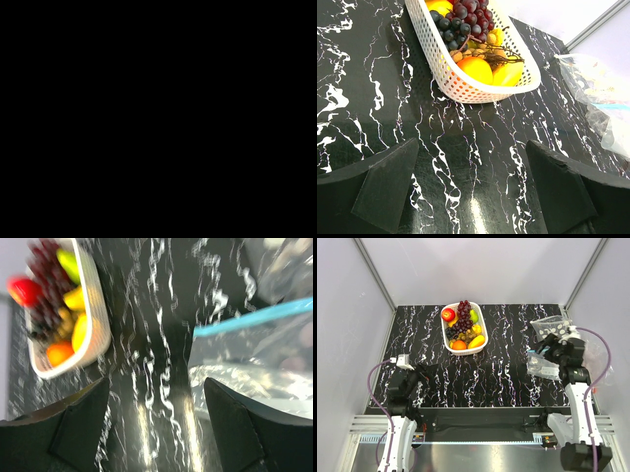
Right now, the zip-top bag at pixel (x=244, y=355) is 13.3 centimetres from the gripper tips.
